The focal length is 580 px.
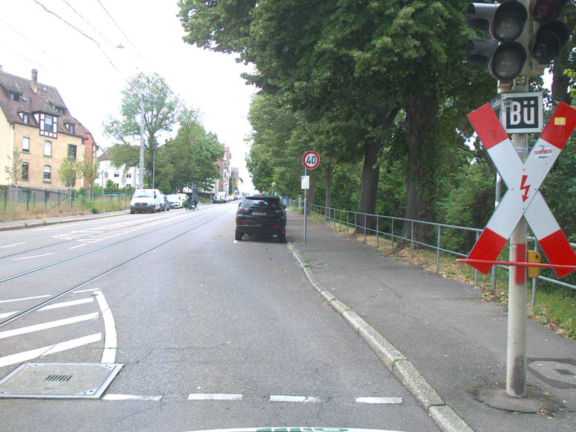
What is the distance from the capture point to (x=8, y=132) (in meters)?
67.6

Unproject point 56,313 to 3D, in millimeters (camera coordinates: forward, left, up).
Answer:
(7367, 2960, -1184)

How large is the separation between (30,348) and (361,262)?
8.69 metres

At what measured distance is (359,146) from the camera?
75.0 feet

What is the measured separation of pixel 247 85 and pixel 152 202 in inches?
1312

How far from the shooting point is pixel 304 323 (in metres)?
7.13

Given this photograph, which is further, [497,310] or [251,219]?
[251,219]

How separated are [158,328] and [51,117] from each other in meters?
73.5

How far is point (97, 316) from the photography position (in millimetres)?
7249

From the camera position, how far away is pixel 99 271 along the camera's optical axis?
11599 millimetres

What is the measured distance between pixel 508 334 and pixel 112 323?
444 centimetres

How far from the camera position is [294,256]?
51.3 feet

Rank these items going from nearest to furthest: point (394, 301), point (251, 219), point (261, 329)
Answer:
point (261, 329), point (394, 301), point (251, 219)

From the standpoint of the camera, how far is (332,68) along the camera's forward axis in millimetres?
11111

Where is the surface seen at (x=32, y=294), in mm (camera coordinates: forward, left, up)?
(8781, 3893, -1142)

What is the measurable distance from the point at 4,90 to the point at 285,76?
67.0 m

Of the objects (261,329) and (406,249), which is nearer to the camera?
(261,329)

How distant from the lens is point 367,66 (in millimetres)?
10403

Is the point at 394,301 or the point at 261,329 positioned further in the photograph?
the point at 394,301

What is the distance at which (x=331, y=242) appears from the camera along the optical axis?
2000cm

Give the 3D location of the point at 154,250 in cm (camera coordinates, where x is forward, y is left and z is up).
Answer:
(1576, 362, -89)

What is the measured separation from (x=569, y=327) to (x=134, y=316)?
5.12 metres

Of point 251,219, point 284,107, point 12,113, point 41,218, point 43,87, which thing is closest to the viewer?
point 284,107
